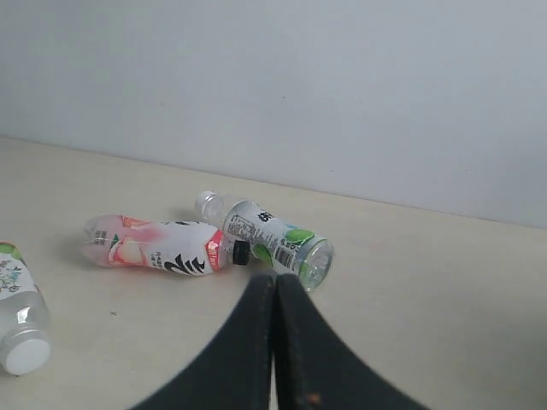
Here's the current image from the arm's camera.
In camera coordinates, the pink-white bottle near (158, 249) has a depth of 51.4 centimeters.
Looking at the green-labelled bottle near (265, 232) and point (188, 46), the one further back is point (188, 46).
Straight-line distance, the green-labelled bottle near (265, 232) to point (182, 325): 14.8 centimeters.
The distance between the lens and point (355, 49) is 64.2 centimeters.
In this image, the depth of point (197, 278) is roughly 54.2 centimeters.
